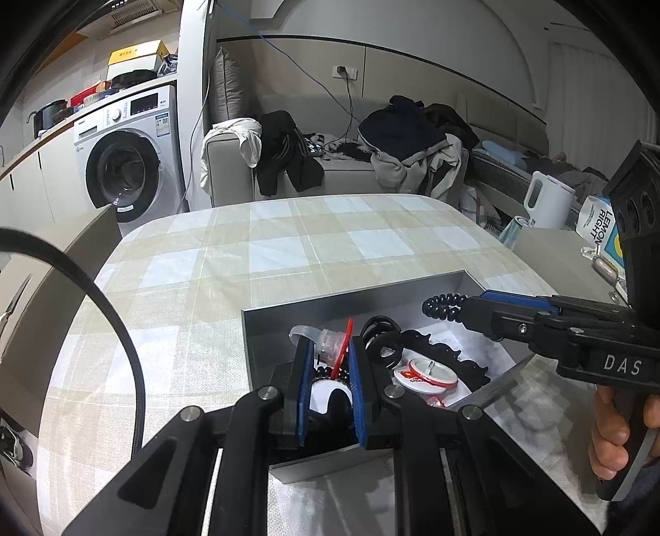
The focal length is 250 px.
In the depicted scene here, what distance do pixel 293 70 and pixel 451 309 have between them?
177.6cm

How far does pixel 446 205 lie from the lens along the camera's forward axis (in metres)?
0.511

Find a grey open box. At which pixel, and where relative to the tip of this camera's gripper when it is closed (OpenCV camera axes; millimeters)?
[351, 295], offset (15, -26, 40)

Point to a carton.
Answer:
[598, 227]

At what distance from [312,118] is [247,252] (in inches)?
53.73

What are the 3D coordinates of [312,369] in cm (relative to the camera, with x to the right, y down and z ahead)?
(-0.7, 3.6, 10.0)

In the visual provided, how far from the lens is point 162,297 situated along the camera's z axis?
241 millimetres

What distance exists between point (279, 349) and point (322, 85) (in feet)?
5.872

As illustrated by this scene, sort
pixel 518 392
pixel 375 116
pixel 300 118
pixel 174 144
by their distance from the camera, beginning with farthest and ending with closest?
pixel 300 118, pixel 375 116, pixel 174 144, pixel 518 392

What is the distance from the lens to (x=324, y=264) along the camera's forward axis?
305mm

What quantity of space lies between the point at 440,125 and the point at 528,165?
1108 mm

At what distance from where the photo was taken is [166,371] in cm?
17.2

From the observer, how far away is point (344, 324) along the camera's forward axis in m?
0.186

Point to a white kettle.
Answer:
(549, 200)

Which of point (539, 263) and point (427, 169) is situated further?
point (427, 169)

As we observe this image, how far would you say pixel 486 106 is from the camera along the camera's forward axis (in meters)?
1.552

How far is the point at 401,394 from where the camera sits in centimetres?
7.6

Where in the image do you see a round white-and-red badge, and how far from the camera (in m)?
(425, 373), 0.166 m

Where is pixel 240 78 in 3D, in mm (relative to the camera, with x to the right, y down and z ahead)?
(-455, -1035, 925)

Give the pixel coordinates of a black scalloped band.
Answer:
(450, 355)

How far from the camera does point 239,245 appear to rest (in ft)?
1.079

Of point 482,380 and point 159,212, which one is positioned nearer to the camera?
point 482,380

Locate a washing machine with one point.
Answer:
[124,157]
